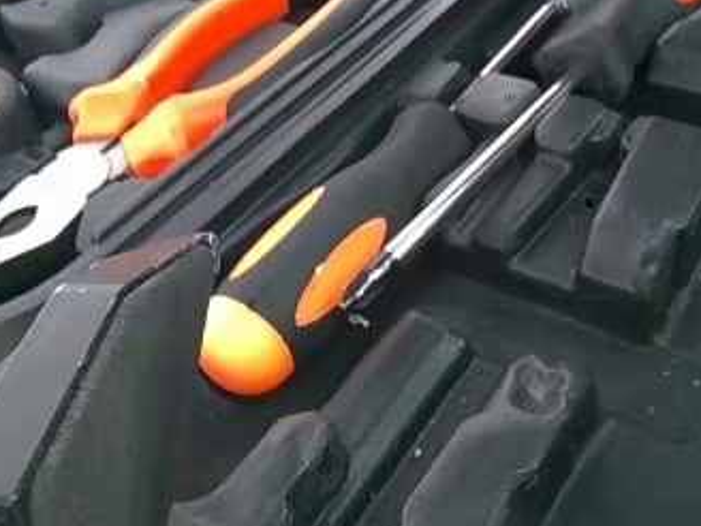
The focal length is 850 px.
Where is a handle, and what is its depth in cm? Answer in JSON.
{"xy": [272, 313], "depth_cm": 16.7}
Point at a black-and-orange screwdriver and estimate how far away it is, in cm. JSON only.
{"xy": [325, 259], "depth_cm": 17.6}
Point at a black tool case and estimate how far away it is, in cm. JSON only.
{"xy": [556, 465], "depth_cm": 14.6}
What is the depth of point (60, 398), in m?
0.07
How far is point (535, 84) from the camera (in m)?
0.21
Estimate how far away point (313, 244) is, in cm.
17.7
